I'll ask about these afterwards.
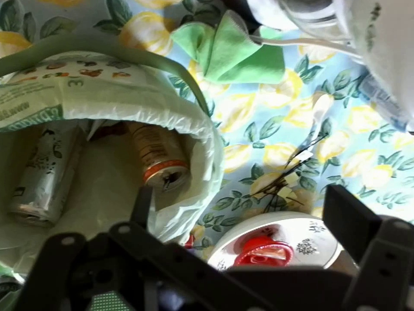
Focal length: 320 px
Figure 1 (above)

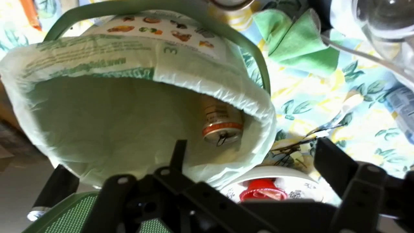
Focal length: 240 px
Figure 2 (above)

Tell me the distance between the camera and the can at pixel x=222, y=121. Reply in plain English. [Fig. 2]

It's roughly 0.297 m from the lens.

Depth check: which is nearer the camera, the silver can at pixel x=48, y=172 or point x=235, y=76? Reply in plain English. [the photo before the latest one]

The silver can at pixel x=48, y=172 is nearer the lens.

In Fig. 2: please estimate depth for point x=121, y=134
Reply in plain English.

Its depth is about 0.353 m.

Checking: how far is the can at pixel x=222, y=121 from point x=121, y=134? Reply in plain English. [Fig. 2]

Approximately 0.159 m.

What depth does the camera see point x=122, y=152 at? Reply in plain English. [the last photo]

Somewhere near 0.340 m.

